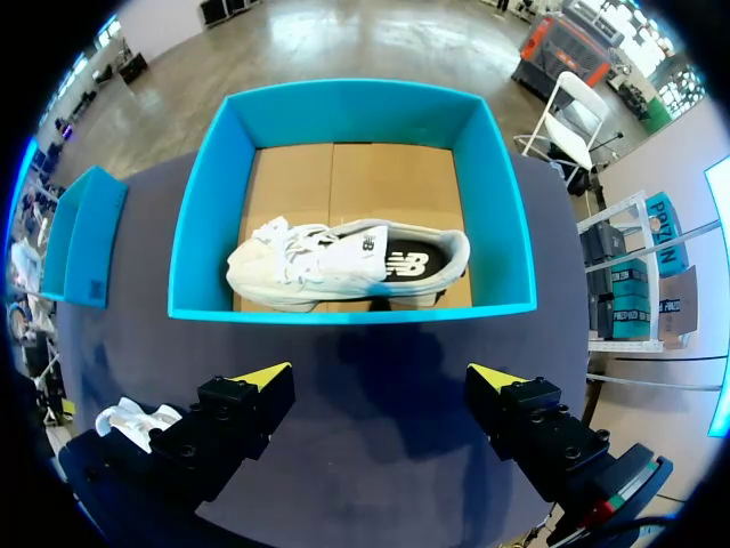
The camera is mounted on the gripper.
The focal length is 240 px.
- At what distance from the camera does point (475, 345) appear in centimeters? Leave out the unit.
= 33.7
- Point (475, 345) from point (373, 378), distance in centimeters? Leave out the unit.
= 15.9
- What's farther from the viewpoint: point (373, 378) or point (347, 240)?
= point (373, 378)
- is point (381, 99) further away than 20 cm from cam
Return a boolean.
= true
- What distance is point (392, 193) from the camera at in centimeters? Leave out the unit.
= 35.4
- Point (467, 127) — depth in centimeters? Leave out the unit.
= 30.6
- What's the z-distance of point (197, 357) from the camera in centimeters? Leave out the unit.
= 28.6
